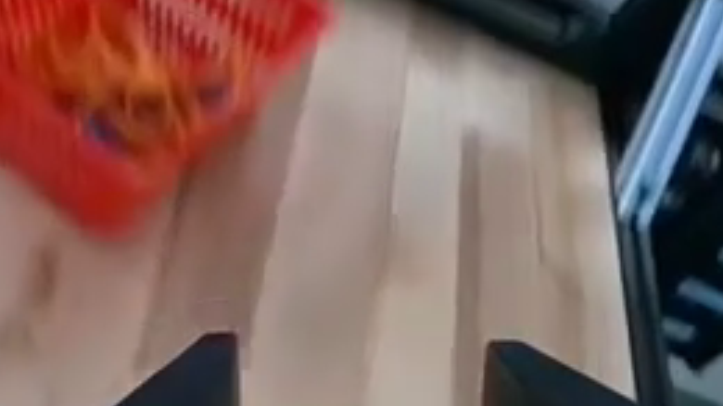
Pixel [618, 9]: less than 430 millimetres from camera? Answer yes or no.
No

Quick one: depth of pixel [59, 243] (millimeters)?
335 millimetres

Could you tell me how far apart pixel [643, 62] and pixel [157, 396] really are (millimeters)?
532 millimetres

distance from camera to pixel [132, 112] (millimeters)?
372 millimetres

What's the distance from my viewpoint to pixel [663, 134] (millimeters)?
526 millimetres

